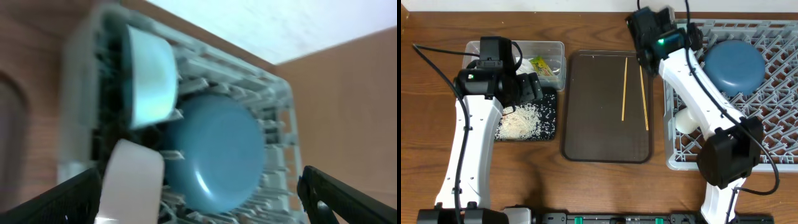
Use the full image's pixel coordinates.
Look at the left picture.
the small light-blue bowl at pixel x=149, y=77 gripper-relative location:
46 mm to the left, then 20 mm up, then 118 mm forward
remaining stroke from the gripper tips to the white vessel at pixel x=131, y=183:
64 mm
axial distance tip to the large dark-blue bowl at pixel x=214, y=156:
162 mm
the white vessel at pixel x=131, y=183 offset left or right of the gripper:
59 mm to the left
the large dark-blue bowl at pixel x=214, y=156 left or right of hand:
right
